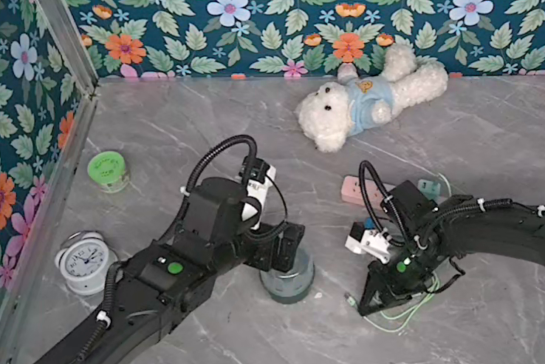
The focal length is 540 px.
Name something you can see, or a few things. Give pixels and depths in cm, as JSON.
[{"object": "white teddy bear toy", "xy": [329, 112], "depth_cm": 106.0}, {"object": "green round container", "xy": [106, 171], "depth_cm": 101.9}, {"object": "white alarm clock", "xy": [84, 258], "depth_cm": 92.3}]
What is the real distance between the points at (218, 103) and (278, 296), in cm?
48.7
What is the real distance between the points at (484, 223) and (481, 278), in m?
0.33
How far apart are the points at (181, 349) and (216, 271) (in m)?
0.33
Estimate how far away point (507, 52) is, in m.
1.21
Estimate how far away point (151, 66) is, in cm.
123.7
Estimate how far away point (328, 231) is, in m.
0.99
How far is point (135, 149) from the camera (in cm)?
110.8
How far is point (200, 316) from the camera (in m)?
0.90
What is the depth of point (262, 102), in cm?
118.7
